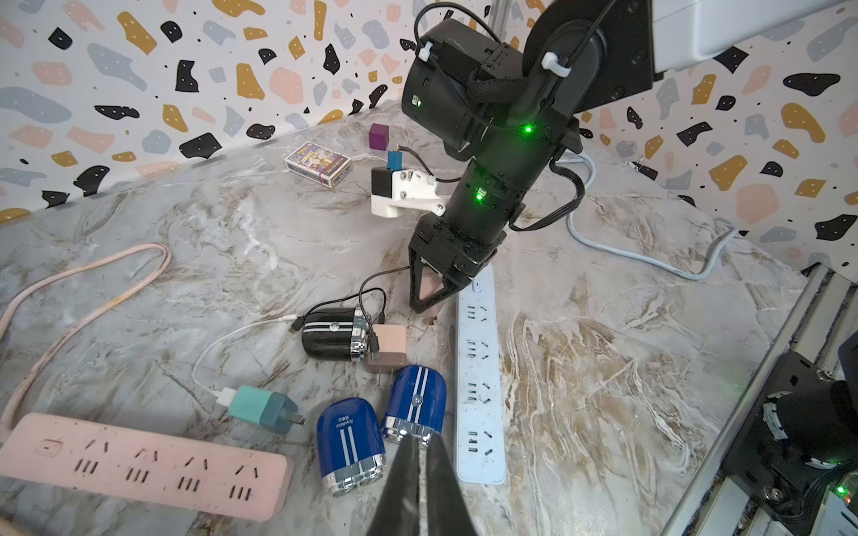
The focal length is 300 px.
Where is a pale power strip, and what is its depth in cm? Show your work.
Position in the image: (480, 384)
Endpoints: (457, 377), (499, 374)
Span in the image = √((499 - 457)² + (377 - 374)²) = 42 px
Physical span ≈ 4.4 cm
Distance from the camera = focal length × physical span / span in the image = 300 × 4.4 / 42 = 31.4 cm
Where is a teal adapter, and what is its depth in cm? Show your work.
Position in the image: (260, 408)
Endpoints: (221, 391), (303, 423)
Span in the image = √((303 - 221)² + (423 - 391)²) = 88 px
Physical span ≈ 7.8 cm
Distance from the camera = focal length × physical span / span in the image = 300 × 7.8 / 88 = 26.6 cm
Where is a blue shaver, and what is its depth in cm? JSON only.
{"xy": [415, 408], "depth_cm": 28.1}
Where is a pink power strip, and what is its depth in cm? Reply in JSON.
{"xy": [140, 464], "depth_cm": 24.1}
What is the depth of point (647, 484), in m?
0.291
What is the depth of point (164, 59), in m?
0.408
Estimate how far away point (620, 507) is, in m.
0.279
